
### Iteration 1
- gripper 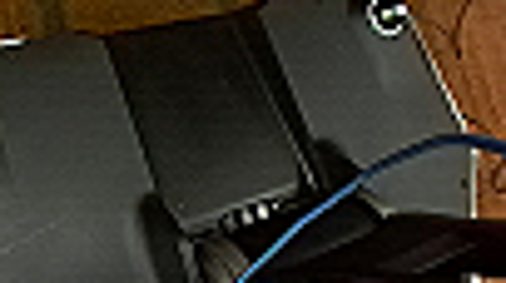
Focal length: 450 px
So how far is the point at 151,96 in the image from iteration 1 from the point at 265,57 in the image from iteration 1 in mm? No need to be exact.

About 147mm.


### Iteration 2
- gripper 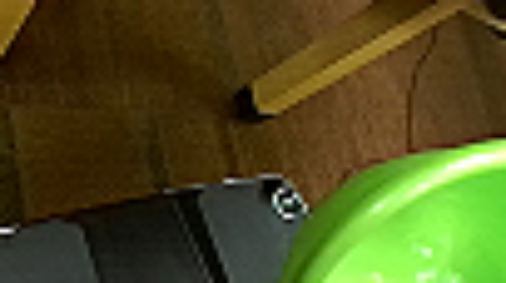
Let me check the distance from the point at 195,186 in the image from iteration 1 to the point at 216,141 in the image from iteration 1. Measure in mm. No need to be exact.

About 58mm.

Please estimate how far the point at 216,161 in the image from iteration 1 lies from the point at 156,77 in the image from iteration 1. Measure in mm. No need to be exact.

About 118mm.

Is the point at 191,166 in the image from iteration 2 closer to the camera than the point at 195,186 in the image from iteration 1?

No.

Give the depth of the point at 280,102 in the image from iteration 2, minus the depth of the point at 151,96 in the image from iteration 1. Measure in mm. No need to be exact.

640mm.

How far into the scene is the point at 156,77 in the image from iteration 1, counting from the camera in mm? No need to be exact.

About 504mm.

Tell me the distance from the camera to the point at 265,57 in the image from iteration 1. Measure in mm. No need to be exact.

About 546mm.

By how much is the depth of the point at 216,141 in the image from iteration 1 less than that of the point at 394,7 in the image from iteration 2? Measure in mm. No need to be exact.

403mm.

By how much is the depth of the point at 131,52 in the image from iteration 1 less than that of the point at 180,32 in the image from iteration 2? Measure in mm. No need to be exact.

669mm.

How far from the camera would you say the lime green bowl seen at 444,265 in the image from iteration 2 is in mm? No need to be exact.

About 160mm.

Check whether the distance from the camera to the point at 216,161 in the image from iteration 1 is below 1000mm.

Yes.

